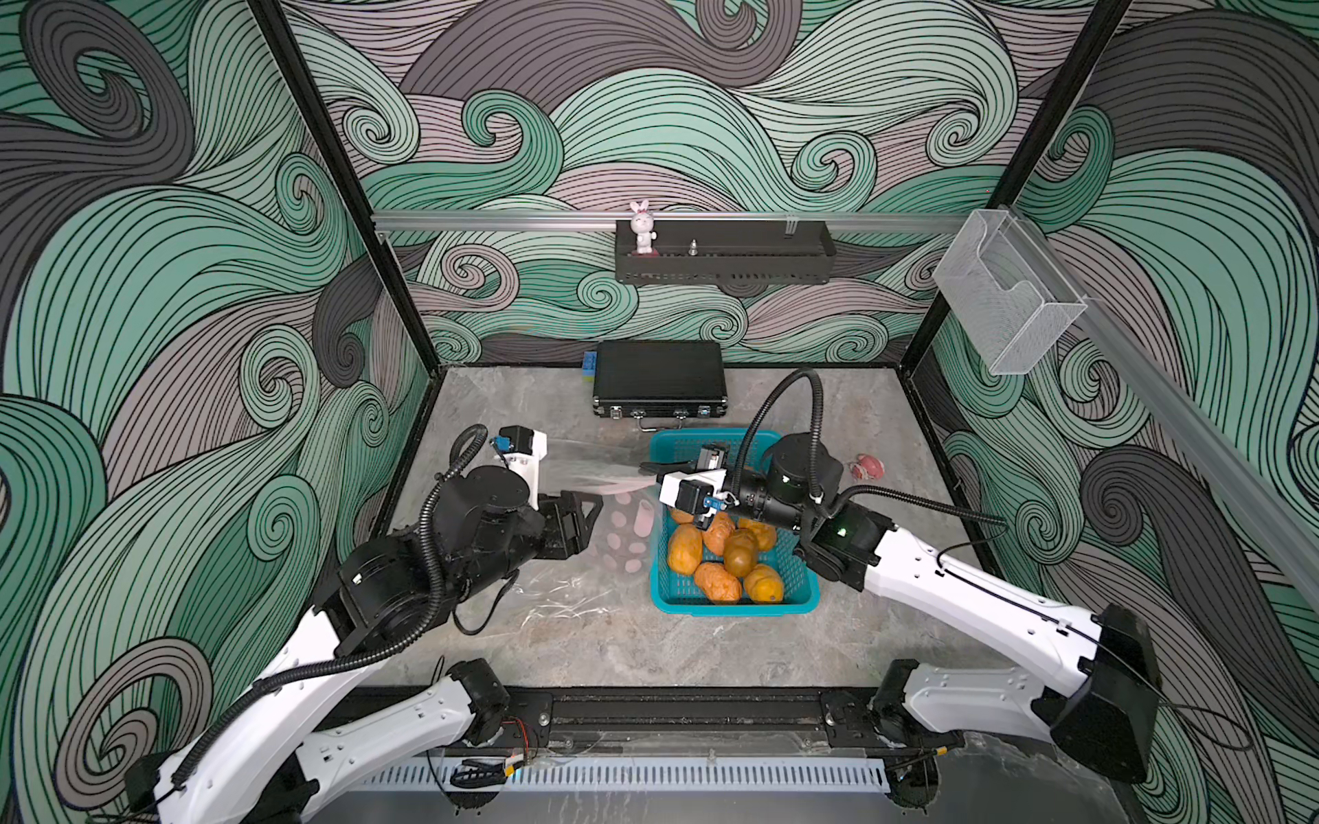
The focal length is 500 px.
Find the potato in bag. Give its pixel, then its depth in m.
(740, 553), 0.828 m
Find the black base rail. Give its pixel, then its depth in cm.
(582, 717), 76.0 cm
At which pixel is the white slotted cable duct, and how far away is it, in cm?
(523, 775), 70.8 cm
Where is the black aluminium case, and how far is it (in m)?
(624, 369), 1.166 m
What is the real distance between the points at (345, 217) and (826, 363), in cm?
110.5
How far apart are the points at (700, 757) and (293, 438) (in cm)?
79.1
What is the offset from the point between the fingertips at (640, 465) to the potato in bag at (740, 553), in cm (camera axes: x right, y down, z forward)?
16.2, 17.0, 20.0
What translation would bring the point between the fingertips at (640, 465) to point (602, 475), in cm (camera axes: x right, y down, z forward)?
-4.8, 1.3, 0.1
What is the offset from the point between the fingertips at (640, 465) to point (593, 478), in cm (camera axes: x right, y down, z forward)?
-5.9, 1.6, -0.2
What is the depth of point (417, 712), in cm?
58.2
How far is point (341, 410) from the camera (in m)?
0.918
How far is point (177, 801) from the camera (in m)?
0.371
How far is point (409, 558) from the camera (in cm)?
42.6
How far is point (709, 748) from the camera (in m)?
0.726
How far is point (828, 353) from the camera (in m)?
1.261
